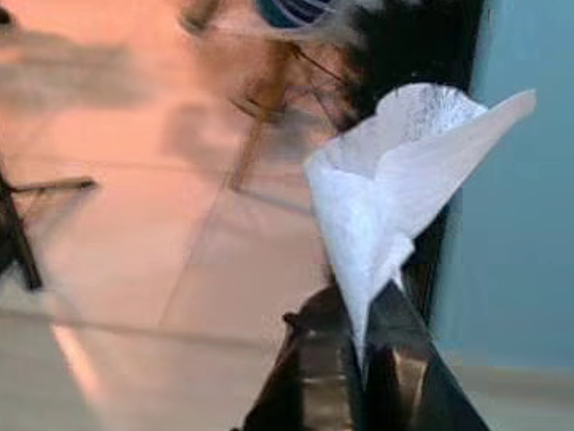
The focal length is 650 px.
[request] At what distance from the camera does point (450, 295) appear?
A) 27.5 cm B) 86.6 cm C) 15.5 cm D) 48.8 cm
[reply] B
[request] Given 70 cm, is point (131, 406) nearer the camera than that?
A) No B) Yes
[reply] A
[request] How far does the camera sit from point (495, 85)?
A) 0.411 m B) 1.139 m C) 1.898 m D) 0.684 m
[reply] D
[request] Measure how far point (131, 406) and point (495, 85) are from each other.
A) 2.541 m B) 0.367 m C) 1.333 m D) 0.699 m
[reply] D
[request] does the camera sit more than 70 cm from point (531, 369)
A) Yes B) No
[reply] A
